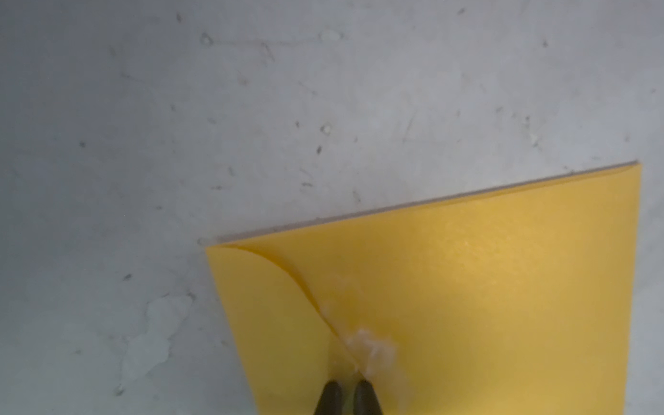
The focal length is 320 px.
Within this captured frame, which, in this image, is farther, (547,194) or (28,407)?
(28,407)

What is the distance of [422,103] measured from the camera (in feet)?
0.241

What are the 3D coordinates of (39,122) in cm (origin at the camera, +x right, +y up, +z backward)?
(-6.7, 1.8, -8.0)

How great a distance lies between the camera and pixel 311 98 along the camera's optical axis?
75mm

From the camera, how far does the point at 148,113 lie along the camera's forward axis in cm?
7.8

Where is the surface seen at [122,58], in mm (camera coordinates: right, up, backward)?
(-46, 31, -75)

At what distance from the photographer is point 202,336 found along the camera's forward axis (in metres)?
0.094

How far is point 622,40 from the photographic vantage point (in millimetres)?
67

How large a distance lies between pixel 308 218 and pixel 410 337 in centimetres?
4.3

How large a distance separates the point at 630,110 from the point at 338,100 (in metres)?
0.067

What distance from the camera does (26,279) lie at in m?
0.092

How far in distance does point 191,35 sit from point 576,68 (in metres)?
0.085

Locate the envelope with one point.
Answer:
(473, 312)

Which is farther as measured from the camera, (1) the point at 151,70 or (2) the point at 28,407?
(2) the point at 28,407

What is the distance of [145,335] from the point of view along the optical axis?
0.094 meters

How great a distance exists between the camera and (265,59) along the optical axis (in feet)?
0.240

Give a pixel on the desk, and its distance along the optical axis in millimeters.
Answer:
[349, 82], 73 millimeters

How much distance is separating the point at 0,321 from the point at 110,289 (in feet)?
0.113
